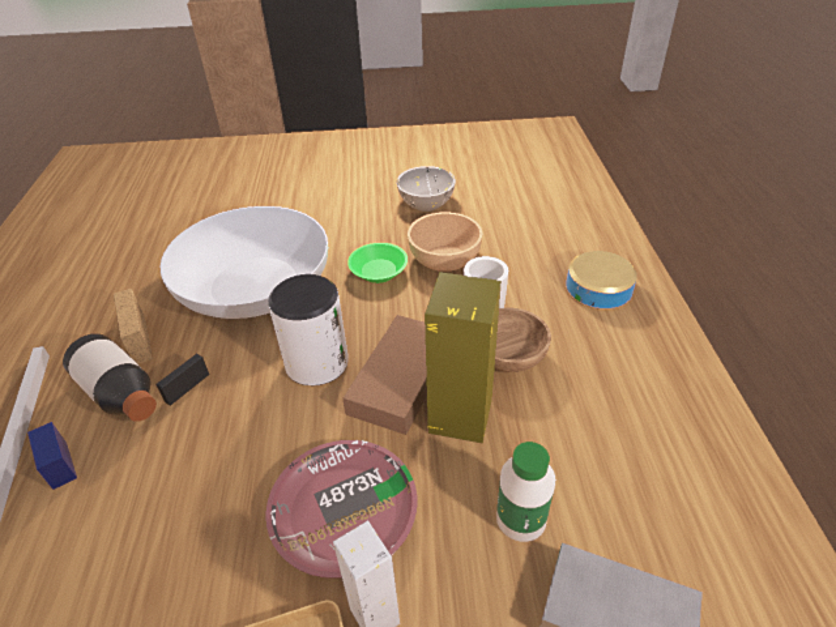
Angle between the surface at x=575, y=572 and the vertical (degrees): 90
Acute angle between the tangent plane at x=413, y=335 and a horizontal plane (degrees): 0
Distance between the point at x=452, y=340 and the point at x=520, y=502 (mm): 147
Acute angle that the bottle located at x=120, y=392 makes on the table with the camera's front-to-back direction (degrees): 47
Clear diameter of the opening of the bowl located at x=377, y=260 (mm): 74
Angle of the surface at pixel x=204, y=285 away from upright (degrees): 65
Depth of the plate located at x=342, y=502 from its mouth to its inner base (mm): 13
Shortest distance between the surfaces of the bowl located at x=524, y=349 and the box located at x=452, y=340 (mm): 28
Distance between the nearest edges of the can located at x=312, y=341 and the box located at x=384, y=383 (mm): 30
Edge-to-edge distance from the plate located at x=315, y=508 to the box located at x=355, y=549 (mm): 13
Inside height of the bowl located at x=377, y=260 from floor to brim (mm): 16
